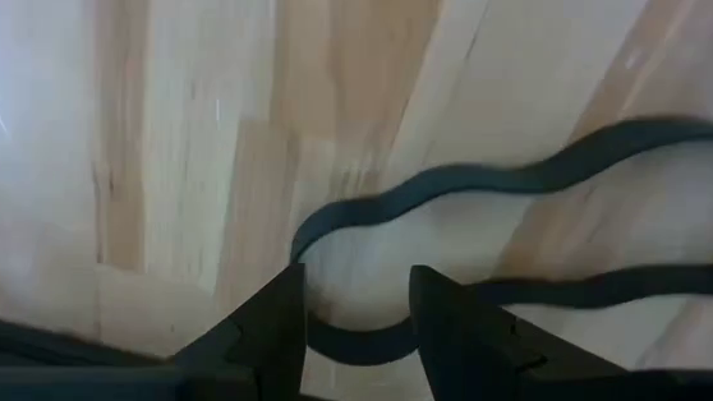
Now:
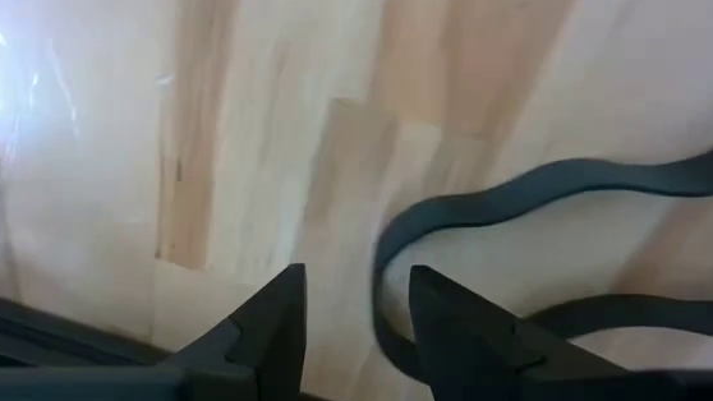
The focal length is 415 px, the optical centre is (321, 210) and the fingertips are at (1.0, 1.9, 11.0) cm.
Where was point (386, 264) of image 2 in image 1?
[300, 260]
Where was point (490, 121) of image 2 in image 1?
[376, 134]
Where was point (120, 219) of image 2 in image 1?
[60, 228]
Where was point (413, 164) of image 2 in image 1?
[315, 173]
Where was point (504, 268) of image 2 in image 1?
[401, 259]
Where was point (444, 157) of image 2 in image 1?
[340, 167]
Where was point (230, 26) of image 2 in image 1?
[145, 53]
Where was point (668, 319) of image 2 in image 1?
[547, 298]
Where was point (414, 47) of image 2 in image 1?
[305, 74]
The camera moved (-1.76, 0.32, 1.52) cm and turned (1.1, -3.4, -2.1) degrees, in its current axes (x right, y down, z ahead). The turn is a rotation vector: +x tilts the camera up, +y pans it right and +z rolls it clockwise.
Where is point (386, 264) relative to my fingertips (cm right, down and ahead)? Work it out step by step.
Same point in image 1: (300, 260)
Lens distortion: small
Without the rotation = (300, 260) rotated by (-1.1, 3.4, 2.1) degrees = (323, 268)
Disparity in x = 323 - 386 = -63 px
Pixels from centre = 323 - 321 = 2 px
Depth = (focal length * move right - pixels from centre * move ahead) / disparity = (415 * (-1.76) - 2 * 1.52) / (-63) = (-730.4 - 3.04) / (-63) = -733.44 / (-63) = 11.6 cm
Right of the camera = (x - centre x) * depth / focal length = (386 - 321) * 11.6 / 415 = 1.8 cm
Down from the camera = (y - centre y) * depth / focal length = (264 - 210) * 11.6 / 415 = 1.5 cm
From the fingertips = (right, down, depth) - fingertips = (1.8, 1.5, 11.6) - (1.0, 1.9, 11.0) = (0.8, -0.4, 0.6) cm
Would closing now pinch that exact spot? maybe
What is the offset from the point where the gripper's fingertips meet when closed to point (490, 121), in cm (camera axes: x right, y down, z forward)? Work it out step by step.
Same point in image 1: (376, 134)
Lens distortion: small
Without the rotation = (376, 134) rotated by (-1.1, 3.4, 2.1) degrees = (404, 144)
Disparity in x = 404 - 490 = -86 px
Pixels from centre = 404 - 321 = 83 px
Depth = (focal length * move right - pixels from centre * move ahead) / disparity = (415 * (-1.76) - 83 * 1.52) / (-86) = (-730.4 - 126.16) / (-86) = -856.56 / (-86) = 10.0 cm
Right of the camera = (x - centre x) * depth / focal length = (490 - 321) * 10.0 / 415 = 4.1 cm
Down from the camera = (y - centre y) * depth / focal length = (121 - 210) * 10.0 / 415 = -2.1 cm
From the fingertips = (right, down, depth) - fingertips = (4.1, -2.1, 10.0) - (1.0, 1.9, 11.0) = (3.1, -4.0, -1.0) cm
Would closing now pinch that exact spot? no
